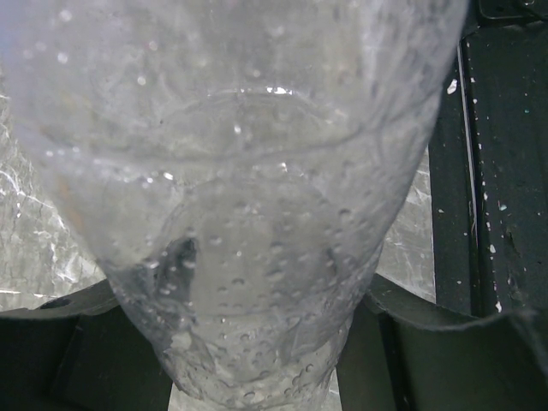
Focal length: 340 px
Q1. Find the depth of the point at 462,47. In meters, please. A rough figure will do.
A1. approximately 0.29 m

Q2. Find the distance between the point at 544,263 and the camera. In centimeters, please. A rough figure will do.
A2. approximately 22 cm

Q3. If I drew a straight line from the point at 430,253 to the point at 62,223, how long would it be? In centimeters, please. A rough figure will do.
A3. approximately 30 cm

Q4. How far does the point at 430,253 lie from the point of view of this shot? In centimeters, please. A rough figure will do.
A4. approximately 23 cm

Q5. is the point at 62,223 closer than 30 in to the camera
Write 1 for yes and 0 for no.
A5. 1

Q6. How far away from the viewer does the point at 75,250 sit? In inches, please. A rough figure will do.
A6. approximately 11 in

